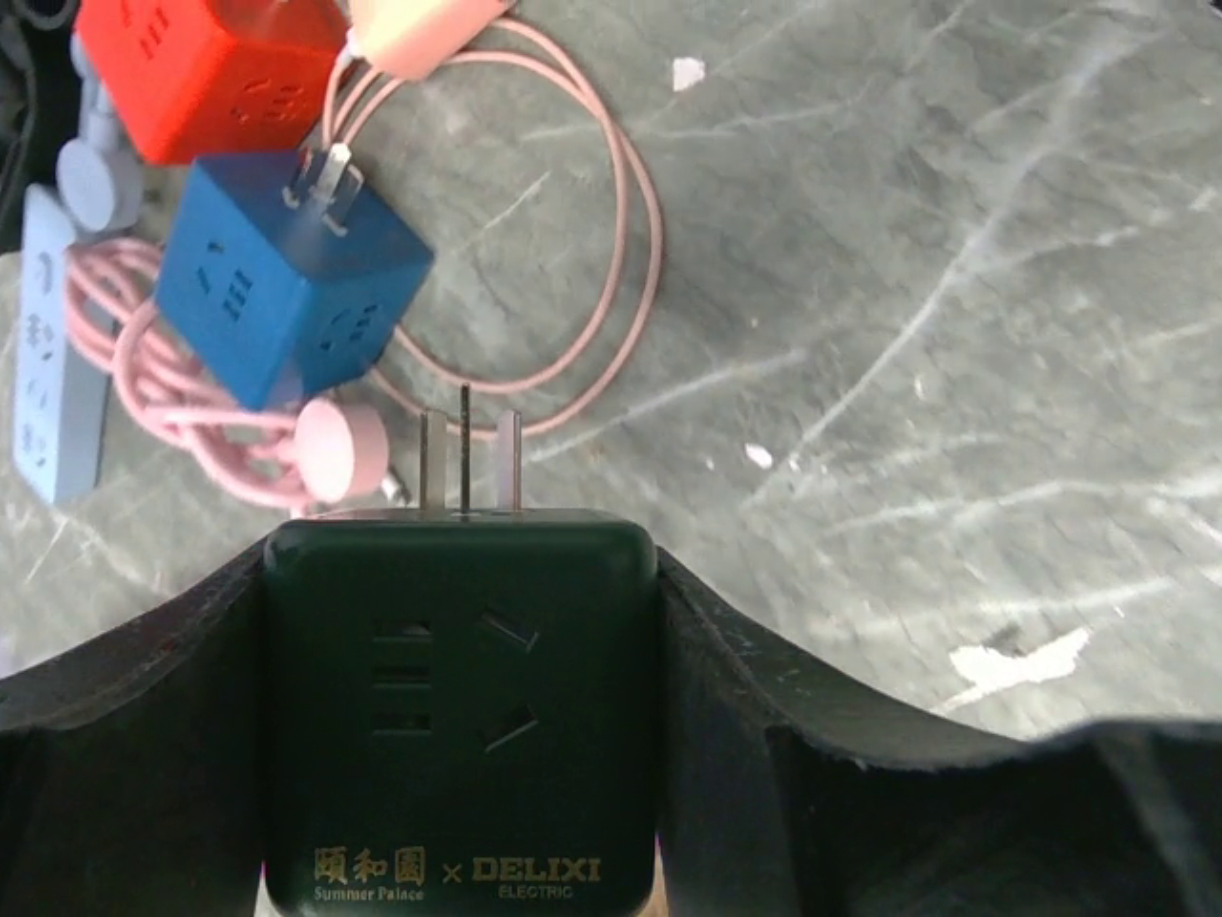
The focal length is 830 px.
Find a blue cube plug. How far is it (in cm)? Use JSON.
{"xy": [287, 285], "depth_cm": 24.2}
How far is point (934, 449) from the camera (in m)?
0.209
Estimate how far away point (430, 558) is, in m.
0.112
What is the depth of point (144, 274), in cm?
37.0
